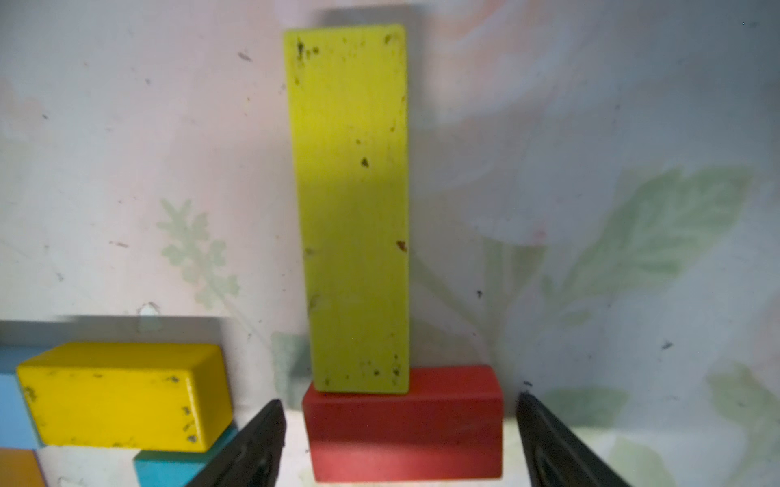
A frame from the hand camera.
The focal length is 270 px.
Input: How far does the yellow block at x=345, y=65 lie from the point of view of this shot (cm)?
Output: Somewhere near 6.4 centimeters.
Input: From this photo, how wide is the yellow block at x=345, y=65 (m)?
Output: Probably around 0.028 meters.
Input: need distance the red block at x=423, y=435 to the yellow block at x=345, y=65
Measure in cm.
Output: Roughly 9.7 centimeters.
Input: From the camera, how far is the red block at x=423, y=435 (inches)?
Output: Depth: 3.3 inches.
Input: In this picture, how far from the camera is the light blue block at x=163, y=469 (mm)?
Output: 93 millimeters.
